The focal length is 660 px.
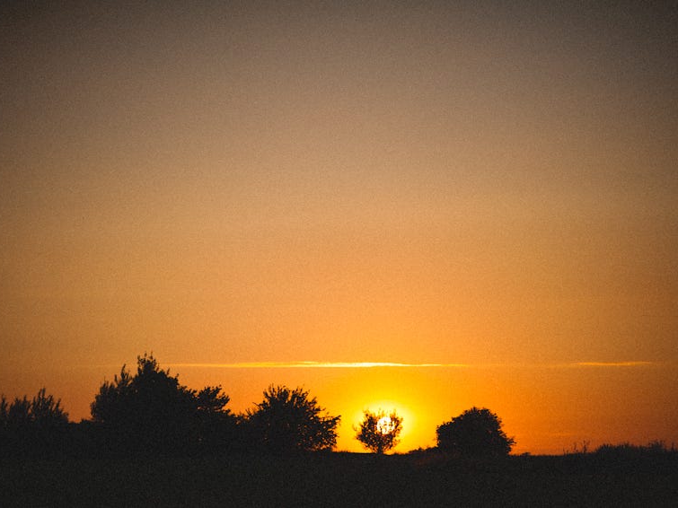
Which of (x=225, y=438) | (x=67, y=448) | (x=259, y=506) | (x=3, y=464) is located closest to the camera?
(x=259, y=506)

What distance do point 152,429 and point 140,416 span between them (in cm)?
142

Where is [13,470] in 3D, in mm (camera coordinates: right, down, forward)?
(-14945, 9984, 30114)

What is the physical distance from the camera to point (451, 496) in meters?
24.6

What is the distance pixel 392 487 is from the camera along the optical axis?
26.5 metres

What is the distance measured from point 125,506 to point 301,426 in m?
38.0

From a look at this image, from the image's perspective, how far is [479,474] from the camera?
28.5 m

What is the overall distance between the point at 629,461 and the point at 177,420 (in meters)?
33.5

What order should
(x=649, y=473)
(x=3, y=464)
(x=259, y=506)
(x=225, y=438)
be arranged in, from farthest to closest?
(x=225, y=438) → (x=3, y=464) → (x=649, y=473) → (x=259, y=506)

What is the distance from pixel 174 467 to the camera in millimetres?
32164

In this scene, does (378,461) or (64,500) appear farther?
(378,461)

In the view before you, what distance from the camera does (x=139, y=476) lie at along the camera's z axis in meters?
29.1

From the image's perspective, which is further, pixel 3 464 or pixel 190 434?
pixel 190 434

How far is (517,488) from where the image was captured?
84.0 ft

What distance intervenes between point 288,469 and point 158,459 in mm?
9499

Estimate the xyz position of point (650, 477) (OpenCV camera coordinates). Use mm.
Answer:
(12476, 8952, 26715)

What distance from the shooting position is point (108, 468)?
31.5 m

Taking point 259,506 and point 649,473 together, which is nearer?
point 259,506

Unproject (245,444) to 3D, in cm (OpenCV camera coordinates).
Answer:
(-783, 1602, 5526)

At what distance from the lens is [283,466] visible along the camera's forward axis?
3310 centimetres

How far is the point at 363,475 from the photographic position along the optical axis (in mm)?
29786

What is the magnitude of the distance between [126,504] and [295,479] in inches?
315

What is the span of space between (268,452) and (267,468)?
21.3 meters
